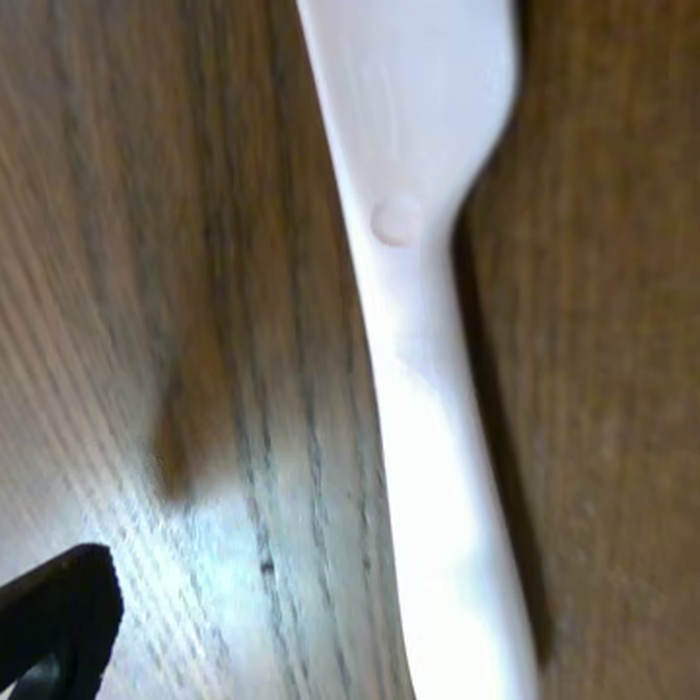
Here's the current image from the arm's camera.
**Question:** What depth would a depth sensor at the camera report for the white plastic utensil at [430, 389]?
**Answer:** 3.6 inches.

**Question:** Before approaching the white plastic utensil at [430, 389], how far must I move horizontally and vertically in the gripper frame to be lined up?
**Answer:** Right: 0.1 inches, then up: 1.1 inches.

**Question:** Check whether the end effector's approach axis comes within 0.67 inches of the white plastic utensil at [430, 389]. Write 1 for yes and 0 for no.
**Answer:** 0

